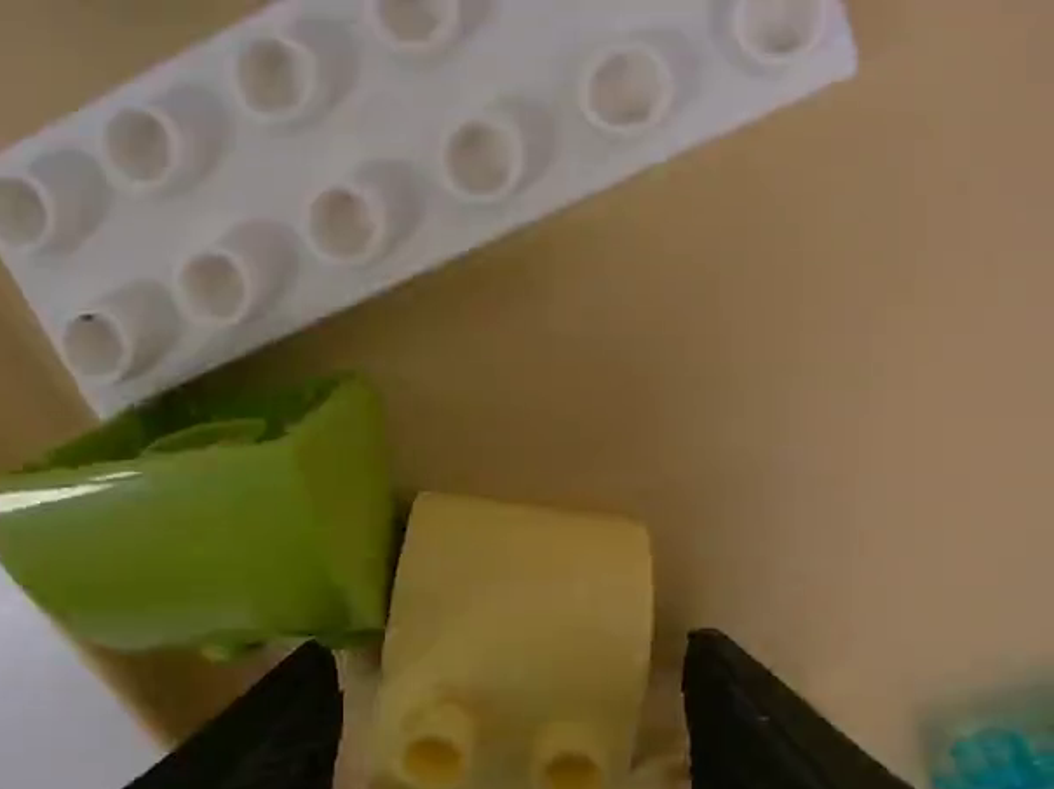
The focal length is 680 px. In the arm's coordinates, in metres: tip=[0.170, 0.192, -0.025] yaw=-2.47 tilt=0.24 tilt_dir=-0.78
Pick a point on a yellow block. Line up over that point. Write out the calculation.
Yellow block: at (523, 584)
Where the gripper would land: (514, 671)
Gap right in the image ≈ 0.002 m
Gap up in the image ≈ 0.019 m
Image right, in the arm's axes = (cos(yaw), sin(yaw)) = (cos(-2.47), sin(-2.47)) = (-0.783, -0.622)
Image up, in the arm's axes = (-sin(yaw), cos(yaw)) = (0.622, -0.783)
Move = gap right × image right + gap up × image up = 0.002 × (-0.783, -0.622) + 0.019 × (0.622, -0.783) = (0.010, -0.016) m
New position = tip + move = (0.170, 0.192) + (0.010, -0.016) = (0.180, 0.176) m
Length of the move = √(0.010² + (-0.016)²) = 0.019 m
Lined up before moving (within 0.02 m)? 0.019 < 0.02, so yes
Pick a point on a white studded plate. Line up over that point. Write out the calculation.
White studded plate: at (412, 157)
Where the gripper would land: (514, 671)
Gap right in the image ≈ -0.011 m
Gap up in the image ≈ 0.067 m
Image right, in the arm's axes = (cos(yaw), sin(yaw)) = (cos(-2.47), sin(-2.47)) = (-0.783, -0.622)
Image up, in the arm's axes = (-sin(yaw), cos(yaw)) = (0.622, -0.783)
Move = gap right × image right + gap up × image up = -0.011 × (-0.783, -0.622) + 0.067 × (0.622, -0.783) = (0.050, -0.046) m
New position = tip + move = (0.170, 0.192) + (0.050, -0.046) = (0.220, 0.146) m
Length of the move = √(0.050² + (-0.046)²) = 0.068 m
Lined up before moving (within 0.02 m)? 0.068 ≥ 0.02, so no
